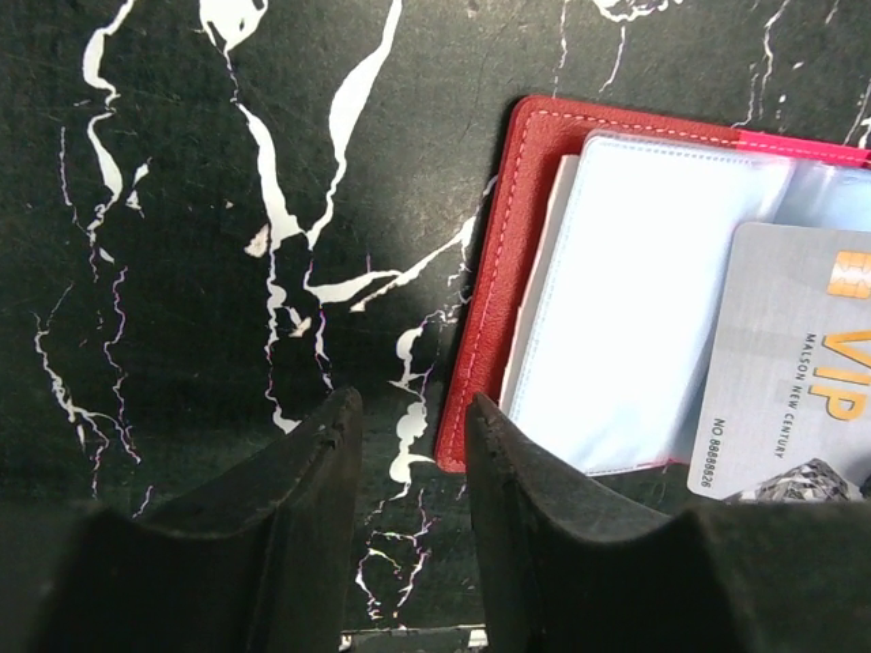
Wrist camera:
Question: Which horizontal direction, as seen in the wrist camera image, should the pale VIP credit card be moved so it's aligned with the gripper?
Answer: left

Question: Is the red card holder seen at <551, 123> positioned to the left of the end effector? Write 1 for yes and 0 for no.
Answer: 0

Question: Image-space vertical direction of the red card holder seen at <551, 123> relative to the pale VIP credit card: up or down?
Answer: up

